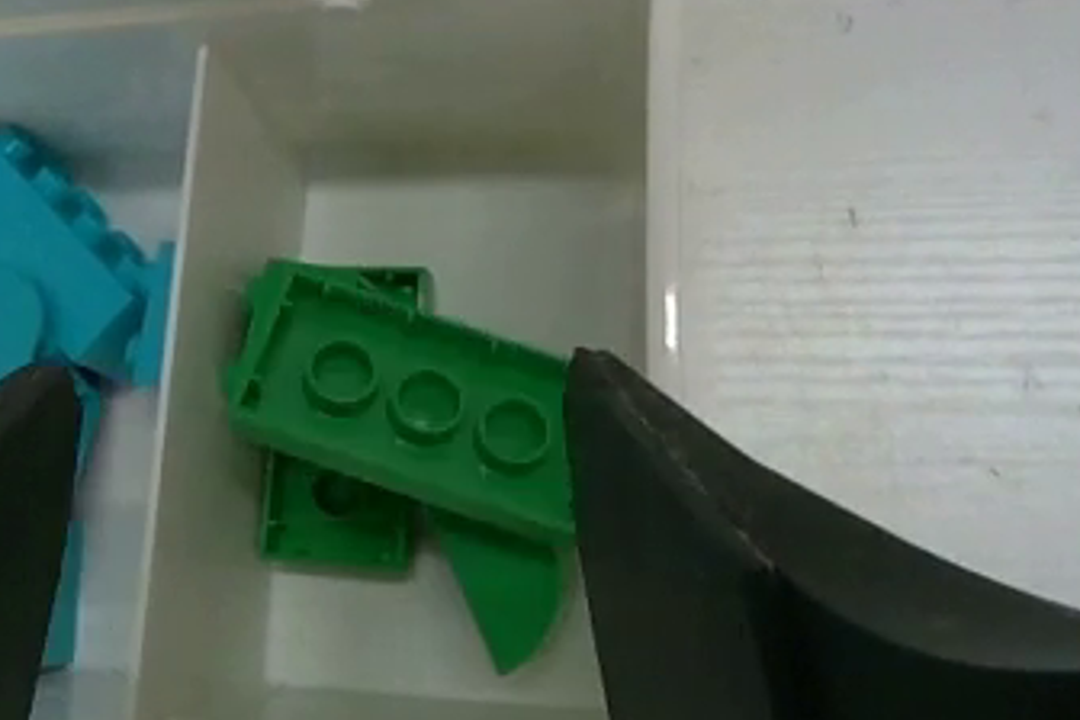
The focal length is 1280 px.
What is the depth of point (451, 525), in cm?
23.8
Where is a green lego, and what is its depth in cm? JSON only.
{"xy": [409, 403], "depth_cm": 23.0}
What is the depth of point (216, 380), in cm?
24.6
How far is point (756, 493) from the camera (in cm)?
10.0
